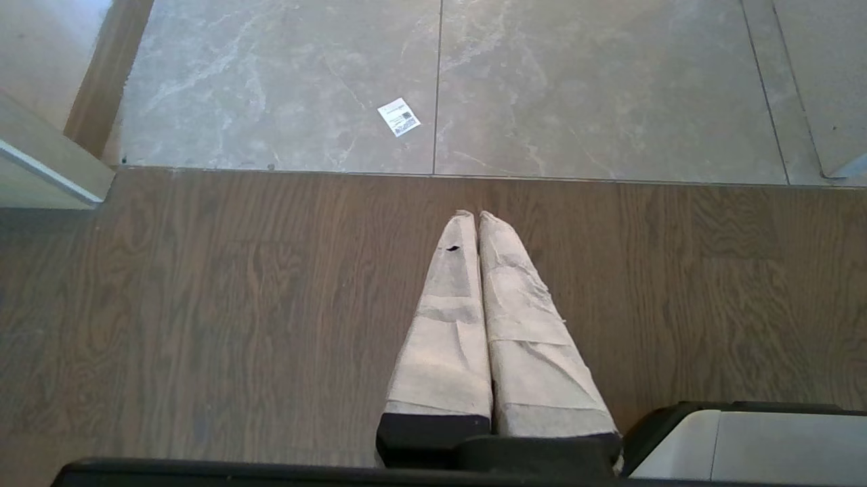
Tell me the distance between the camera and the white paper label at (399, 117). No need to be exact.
0.83 meters

